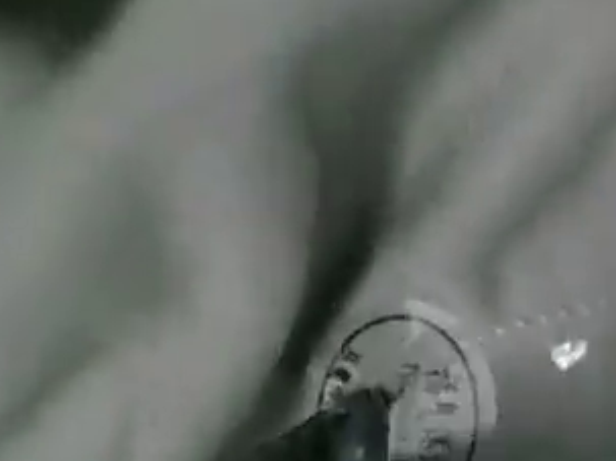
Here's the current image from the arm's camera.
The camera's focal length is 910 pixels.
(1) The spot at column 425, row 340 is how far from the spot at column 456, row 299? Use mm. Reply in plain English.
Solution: The distance from the spot at column 456, row 299 to the spot at column 425, row 340 is 7 mm.
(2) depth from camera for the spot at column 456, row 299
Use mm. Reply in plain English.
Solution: The spot at column 456, row 299 sits 122 mm from the camera.
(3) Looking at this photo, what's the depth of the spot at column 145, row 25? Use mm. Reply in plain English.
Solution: The camera sees the spot at column 145, row 25 at a depth of 117 mm.
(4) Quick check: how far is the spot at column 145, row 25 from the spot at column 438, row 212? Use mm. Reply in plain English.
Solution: From the spot at column 145, row 25 to the spot at column 438, row 212 it is 43 mm.
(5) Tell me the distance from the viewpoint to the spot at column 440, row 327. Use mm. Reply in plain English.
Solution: The z-distance from the camera to the spot at column 440, row 327 is 123 mm.
